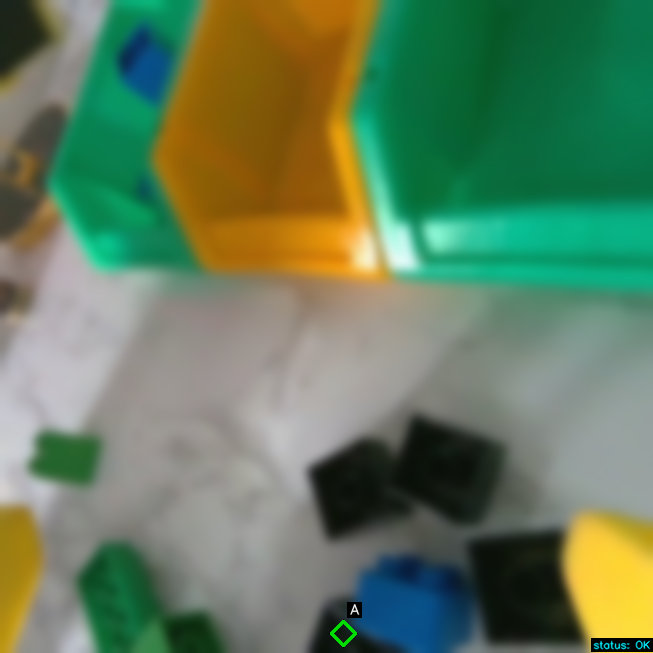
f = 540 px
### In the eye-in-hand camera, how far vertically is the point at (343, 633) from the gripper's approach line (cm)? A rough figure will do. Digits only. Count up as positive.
-11

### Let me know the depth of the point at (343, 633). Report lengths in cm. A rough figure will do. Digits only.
20

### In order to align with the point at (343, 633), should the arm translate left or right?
right

